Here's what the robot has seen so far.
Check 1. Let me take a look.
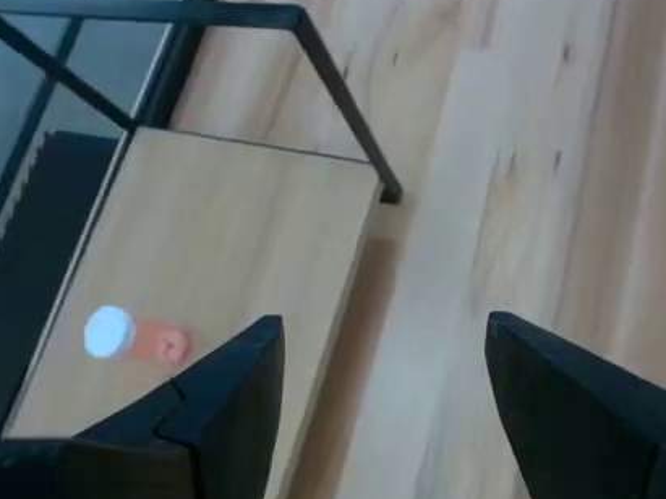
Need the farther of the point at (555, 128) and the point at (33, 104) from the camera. the point at (33, 104)
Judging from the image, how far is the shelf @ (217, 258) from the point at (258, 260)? around 2.9cm
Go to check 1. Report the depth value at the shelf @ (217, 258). around 33.6cm
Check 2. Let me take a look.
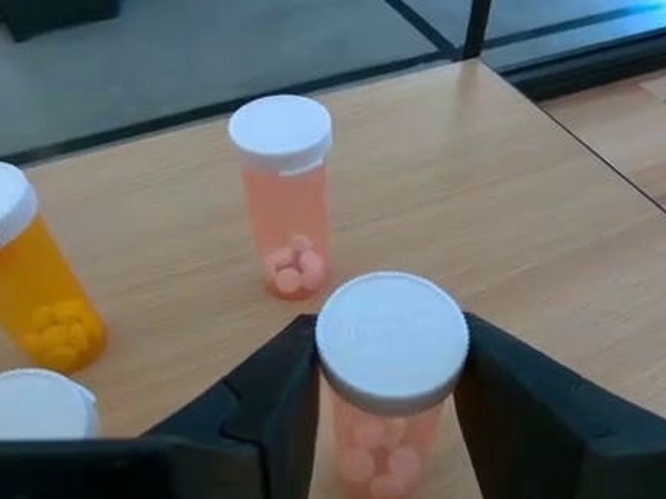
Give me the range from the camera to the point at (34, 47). around 216.9cm
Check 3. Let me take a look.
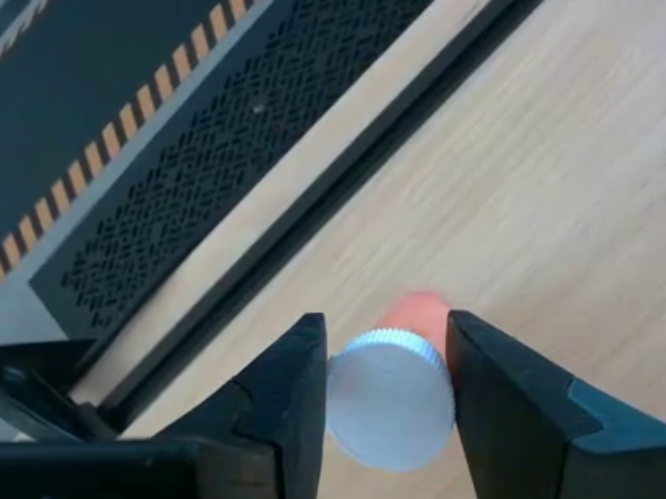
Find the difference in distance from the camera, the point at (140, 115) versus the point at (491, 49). around 113.0cm
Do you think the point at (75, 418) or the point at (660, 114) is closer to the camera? the point at (660, 114)
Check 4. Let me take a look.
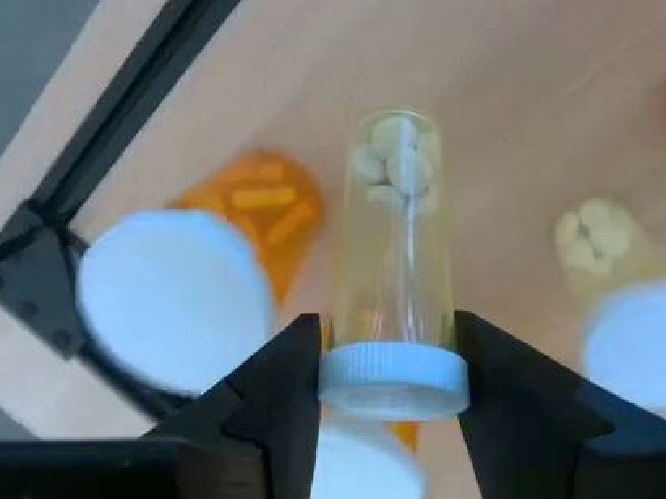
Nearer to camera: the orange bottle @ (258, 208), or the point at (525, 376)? the point at (525, 376)
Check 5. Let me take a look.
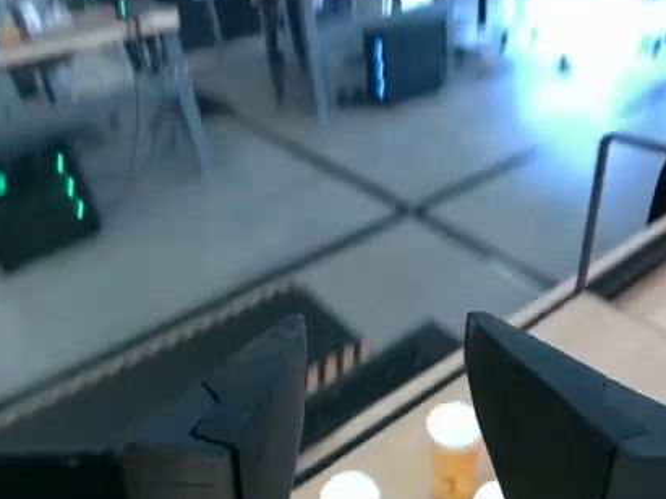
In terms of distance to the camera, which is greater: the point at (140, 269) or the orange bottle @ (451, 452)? the point at (140, 269)
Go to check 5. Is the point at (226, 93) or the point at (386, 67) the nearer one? the point at (386, 67)
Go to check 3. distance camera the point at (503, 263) around 15.8cm
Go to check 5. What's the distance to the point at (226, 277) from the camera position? around 203.5cm
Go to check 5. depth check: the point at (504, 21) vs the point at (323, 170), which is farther the point at (504, 21)
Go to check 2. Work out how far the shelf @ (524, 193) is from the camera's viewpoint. around 20.5cm
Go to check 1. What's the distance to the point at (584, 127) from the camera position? around 33.1cm
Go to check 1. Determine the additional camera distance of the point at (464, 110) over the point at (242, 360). around 28.0cm
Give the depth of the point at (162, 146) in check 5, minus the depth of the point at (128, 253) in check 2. 305.8cm
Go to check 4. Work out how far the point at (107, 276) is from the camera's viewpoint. around 11.7cm
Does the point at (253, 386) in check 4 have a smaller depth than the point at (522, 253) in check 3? yes
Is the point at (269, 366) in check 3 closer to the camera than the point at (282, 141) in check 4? yes
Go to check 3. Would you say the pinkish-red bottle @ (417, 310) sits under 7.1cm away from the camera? no
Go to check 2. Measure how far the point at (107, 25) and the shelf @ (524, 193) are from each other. around 252.4cm
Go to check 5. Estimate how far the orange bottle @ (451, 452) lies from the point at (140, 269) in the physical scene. around 206.8cm
